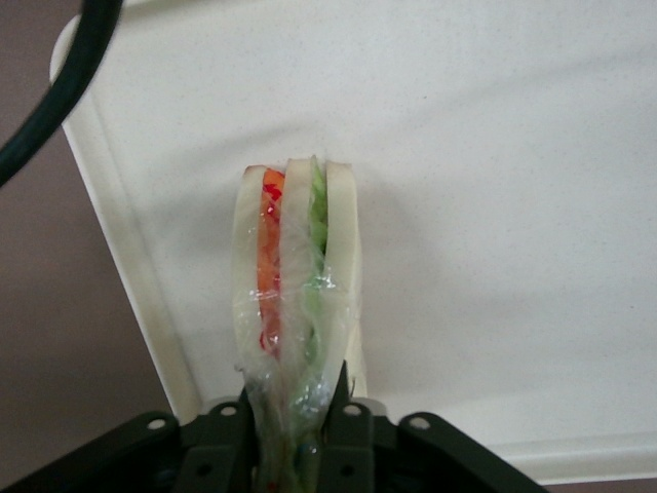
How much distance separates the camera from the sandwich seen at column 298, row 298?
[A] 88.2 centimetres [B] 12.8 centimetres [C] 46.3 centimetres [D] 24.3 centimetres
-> B
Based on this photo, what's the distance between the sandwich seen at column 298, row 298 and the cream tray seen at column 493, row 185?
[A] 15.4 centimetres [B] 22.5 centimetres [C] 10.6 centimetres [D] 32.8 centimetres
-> C
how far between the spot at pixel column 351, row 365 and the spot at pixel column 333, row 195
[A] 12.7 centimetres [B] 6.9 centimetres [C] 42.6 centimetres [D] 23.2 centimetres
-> B
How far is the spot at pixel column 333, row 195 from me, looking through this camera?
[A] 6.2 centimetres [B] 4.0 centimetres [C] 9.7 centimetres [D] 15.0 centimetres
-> D
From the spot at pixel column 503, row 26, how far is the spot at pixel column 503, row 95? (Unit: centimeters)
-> 2.6 centimetres
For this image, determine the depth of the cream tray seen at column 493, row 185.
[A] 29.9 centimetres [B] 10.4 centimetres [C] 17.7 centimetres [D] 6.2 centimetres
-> C
